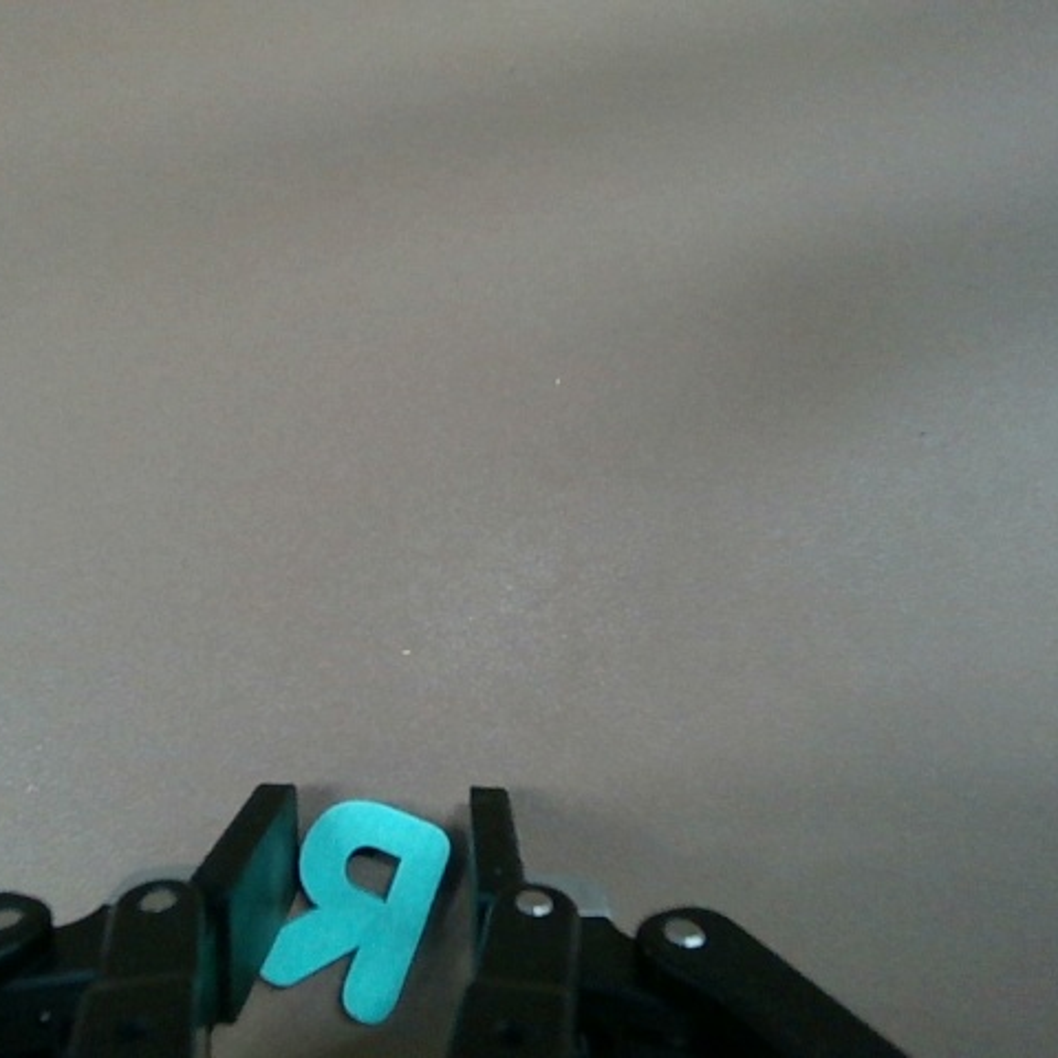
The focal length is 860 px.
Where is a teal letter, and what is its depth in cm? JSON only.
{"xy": [362, 924], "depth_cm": 15.0}
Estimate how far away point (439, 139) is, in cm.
20.8
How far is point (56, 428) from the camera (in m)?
0.179
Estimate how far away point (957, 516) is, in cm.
18.3
